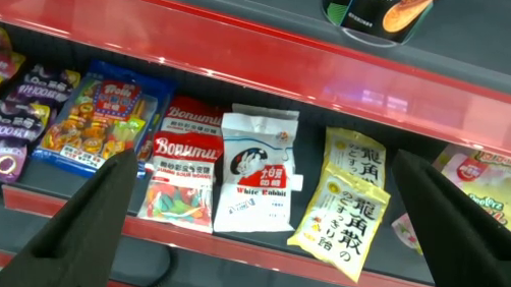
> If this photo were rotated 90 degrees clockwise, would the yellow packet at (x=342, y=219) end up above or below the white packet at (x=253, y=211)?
Below
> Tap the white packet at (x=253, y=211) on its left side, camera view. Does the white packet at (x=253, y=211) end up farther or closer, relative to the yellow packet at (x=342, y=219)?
Closer
